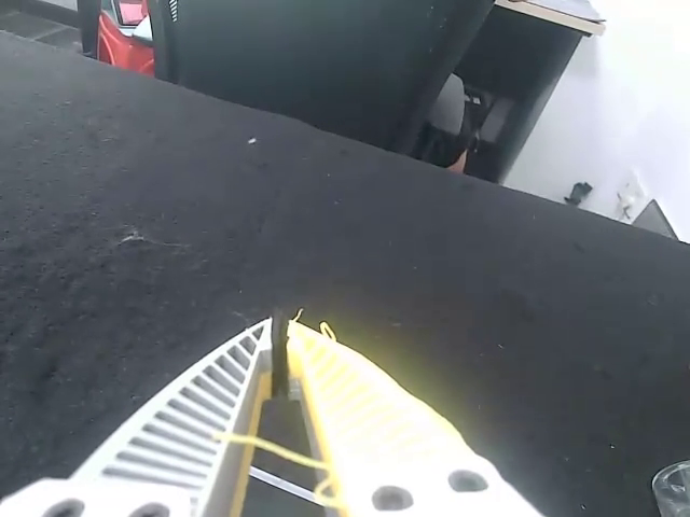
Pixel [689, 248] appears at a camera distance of 46.3 cm.
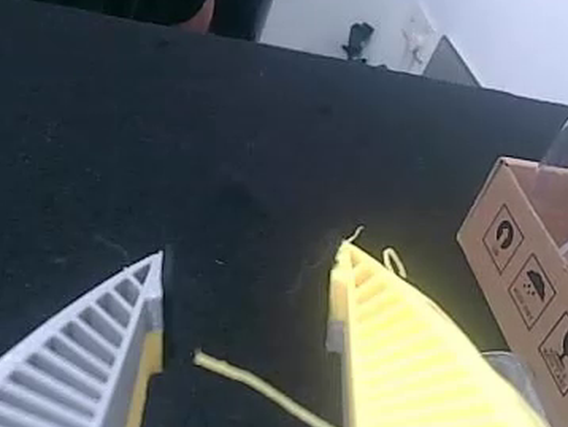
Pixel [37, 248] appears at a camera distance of 32.7 cm.
